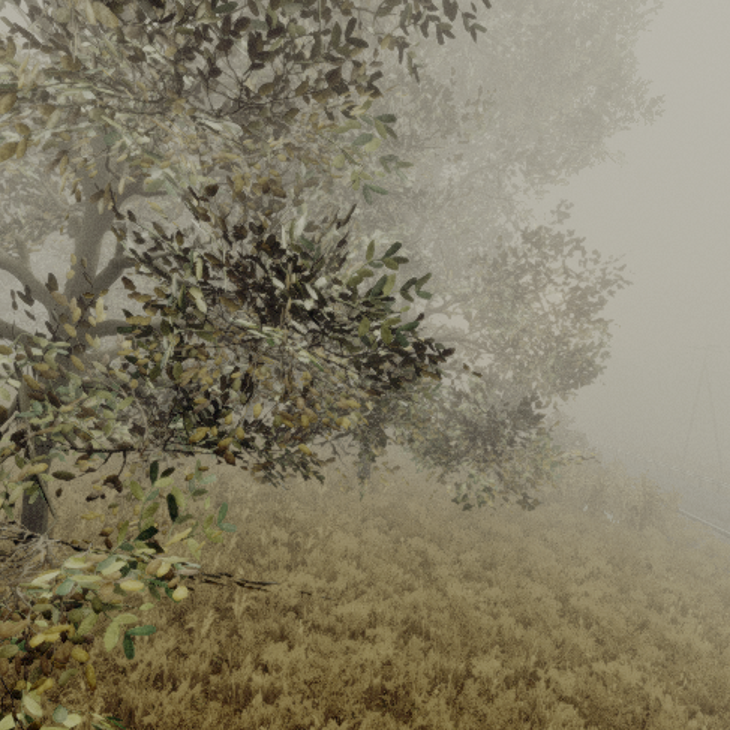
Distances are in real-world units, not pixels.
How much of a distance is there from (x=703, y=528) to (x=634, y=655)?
1360cm

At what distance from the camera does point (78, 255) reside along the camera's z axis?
7.54 m

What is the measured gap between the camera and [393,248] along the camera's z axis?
380cm

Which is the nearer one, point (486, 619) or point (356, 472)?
point (486, 619)

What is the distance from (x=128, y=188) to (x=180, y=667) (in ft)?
19.9

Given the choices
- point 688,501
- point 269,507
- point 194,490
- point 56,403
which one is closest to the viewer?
point 194,490

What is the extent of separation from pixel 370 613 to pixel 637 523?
1250 centimetres

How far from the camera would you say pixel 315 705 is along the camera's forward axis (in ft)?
16.4

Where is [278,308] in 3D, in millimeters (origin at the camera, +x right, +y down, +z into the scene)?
(-689, -453, 4003)

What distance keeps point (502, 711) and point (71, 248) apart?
21862 millimetres

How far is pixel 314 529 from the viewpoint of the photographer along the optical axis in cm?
1029

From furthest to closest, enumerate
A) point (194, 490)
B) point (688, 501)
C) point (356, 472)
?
point (688, 501), point (356, 472), point (194, 490)

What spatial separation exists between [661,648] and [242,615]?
23.2 ft

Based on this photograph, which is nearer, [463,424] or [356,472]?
[463,424]

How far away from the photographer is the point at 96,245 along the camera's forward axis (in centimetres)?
759

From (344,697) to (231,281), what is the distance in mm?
4580

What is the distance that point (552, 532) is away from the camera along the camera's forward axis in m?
12.8

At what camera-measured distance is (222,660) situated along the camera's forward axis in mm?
6263

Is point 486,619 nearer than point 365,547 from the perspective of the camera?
Yes

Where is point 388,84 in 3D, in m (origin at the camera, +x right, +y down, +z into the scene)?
(0.54, -5.78, 10.19)

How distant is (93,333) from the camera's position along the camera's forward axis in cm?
764

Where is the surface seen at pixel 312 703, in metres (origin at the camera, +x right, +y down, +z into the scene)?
(-0.58, 3.84, 5.32)

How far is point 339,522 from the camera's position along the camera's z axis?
11412 millimetres
